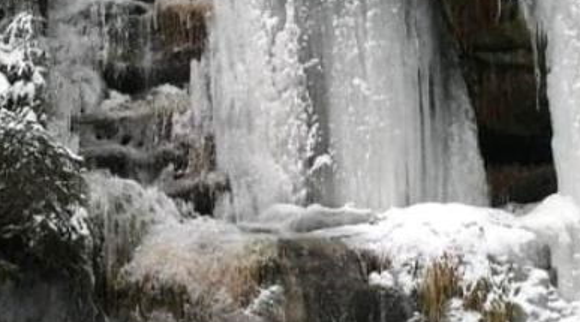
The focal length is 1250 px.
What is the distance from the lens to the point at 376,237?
10.6 m

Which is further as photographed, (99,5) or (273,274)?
(99,5)

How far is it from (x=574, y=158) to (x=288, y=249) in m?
2.85

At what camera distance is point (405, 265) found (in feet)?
34.1

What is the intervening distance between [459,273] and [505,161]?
2.50m

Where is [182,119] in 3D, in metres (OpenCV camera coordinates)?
(-1.05, -0.41, 12.32)

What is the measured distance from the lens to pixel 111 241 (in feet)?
34.5

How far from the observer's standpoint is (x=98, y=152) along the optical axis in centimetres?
1223

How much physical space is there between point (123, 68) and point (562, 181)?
455cm

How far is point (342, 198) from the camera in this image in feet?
38.3

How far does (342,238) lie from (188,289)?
1.40m

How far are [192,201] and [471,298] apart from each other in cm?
306

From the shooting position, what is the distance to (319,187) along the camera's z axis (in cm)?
1176

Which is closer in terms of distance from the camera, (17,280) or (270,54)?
(17,280)

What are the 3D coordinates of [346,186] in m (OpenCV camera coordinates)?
(0.53, 0.24, 11.68)

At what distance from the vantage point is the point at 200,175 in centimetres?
1208

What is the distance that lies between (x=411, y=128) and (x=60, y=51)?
3655 mm

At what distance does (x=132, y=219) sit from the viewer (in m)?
10.8

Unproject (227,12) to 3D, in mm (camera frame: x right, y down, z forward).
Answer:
(-628, -1491, 12694)

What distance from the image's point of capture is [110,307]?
10111mm

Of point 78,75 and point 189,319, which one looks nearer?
point 189,319
